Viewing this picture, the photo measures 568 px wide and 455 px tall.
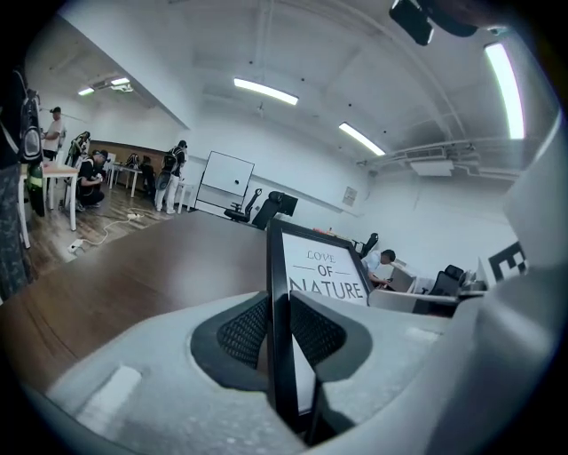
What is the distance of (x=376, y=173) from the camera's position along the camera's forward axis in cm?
387.9

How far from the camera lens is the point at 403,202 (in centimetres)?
283.5

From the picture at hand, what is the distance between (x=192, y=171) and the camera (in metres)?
3.154

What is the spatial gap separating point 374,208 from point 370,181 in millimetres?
1072

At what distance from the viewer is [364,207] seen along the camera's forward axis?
13.534 feet

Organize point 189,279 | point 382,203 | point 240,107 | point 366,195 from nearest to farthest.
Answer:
1. point 189,279
2. point 240,107
3. point 382,203
4. point 366,195

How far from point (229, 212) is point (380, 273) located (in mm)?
3880

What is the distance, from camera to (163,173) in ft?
7.145

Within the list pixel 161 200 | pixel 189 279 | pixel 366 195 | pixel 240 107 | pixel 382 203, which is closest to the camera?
pixel 189 279

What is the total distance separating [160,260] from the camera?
297mm

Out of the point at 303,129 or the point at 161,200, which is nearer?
the point at 161,200

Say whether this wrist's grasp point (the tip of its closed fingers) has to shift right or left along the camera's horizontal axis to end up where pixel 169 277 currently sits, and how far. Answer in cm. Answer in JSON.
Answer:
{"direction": "left", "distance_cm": 28.6}

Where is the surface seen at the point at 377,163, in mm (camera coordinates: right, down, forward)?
(2795, -1804, 3197)

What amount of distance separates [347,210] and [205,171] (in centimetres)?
441.7

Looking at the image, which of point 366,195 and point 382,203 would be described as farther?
point 366,195

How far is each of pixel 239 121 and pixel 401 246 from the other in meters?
5.375

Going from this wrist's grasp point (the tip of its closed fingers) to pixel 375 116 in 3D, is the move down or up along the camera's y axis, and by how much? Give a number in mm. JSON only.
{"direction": "up", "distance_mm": 2375}

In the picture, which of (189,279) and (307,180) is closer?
(189,279)

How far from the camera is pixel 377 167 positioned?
362.5 centimetres

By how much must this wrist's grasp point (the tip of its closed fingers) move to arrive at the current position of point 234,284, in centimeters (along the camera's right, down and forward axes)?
(-14.0, 11.4, 24.0)

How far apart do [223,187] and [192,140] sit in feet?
5.497

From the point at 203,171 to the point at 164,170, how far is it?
1.158 meters

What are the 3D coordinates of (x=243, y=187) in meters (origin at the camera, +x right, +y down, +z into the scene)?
(-0.991, -1.021, 3.367)

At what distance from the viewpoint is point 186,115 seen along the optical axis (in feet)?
7.399

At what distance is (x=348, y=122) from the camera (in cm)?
251.1

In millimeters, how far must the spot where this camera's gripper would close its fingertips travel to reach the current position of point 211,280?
311

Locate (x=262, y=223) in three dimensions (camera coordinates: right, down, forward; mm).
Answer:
(-261, -33, 1807)
